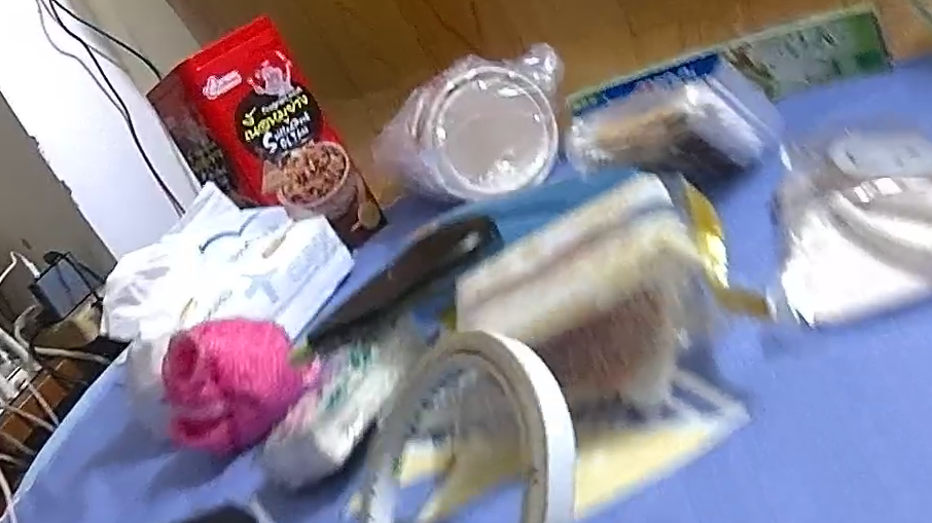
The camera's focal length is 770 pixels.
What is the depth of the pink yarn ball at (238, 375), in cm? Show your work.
Real span: about 6.2 cm
Endpoints: (232, 319), (246, 449)
Span in the image = sqrt((246 - 232)^2 + (449 - 319)^2) = 131 px
Depth = focal length * real span / span in the image = 770 * 6.2 / 131 = 36.4 cm
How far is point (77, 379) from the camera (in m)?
0.723
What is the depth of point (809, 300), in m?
0.226
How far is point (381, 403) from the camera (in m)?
0.282
